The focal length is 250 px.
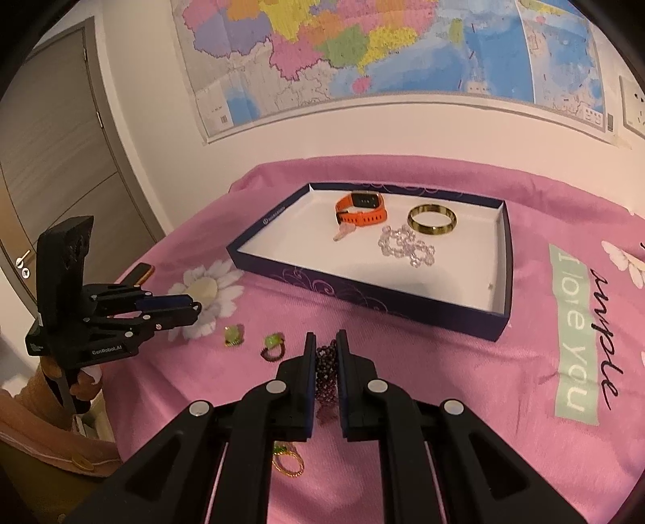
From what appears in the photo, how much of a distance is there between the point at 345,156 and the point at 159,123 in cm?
79.6

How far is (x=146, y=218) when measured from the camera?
1078mm

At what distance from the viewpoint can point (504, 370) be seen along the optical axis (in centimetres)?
13.2

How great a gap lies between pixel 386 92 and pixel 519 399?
1.401 feet

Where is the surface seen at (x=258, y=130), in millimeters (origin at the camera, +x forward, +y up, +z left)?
(488, 346, 152)

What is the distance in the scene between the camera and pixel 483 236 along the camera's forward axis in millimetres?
239

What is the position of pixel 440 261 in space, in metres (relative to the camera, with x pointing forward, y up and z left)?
(0.227, 0.017, -0.116)

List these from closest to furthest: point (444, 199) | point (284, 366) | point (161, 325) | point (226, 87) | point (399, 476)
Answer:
point (399, 476) → point (284, 366) → point (161, 325) → point (444, 199) → point (226, 87)

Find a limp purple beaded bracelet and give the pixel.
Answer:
[325, 375]

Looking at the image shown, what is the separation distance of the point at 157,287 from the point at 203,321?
0.504ft

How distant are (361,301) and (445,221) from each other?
0.17 metres

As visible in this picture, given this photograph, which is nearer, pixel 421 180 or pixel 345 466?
pixel 345 466

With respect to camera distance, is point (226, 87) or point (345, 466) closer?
point (345, 466)

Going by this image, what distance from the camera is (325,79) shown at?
333 mm

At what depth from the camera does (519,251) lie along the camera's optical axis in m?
0.21

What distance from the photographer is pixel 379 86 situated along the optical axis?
0.30m

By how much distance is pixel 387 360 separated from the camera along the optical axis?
16.9 centimetres

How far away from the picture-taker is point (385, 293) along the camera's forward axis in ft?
0.60
